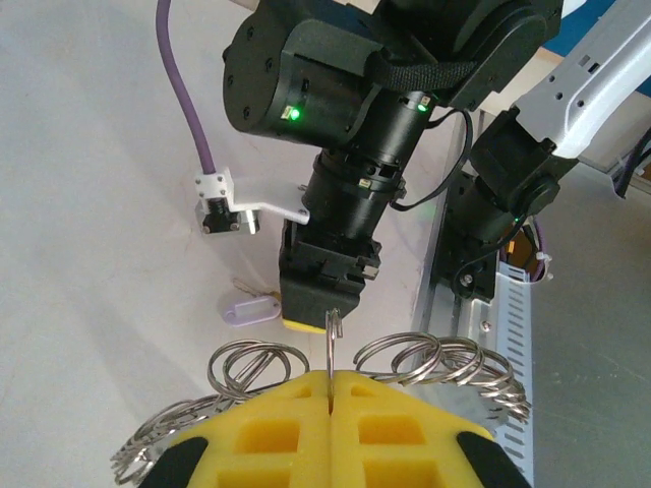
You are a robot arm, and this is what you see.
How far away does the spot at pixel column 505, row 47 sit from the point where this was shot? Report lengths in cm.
18.9 centimeters

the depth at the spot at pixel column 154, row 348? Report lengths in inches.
11.9 inches

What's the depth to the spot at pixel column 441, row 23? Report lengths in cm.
19.7 centimeters

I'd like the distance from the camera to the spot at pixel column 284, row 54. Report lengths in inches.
6.8 inches

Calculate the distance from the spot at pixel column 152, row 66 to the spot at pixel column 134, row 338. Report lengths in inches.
14.5 inches

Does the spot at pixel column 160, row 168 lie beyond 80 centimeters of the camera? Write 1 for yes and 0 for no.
0

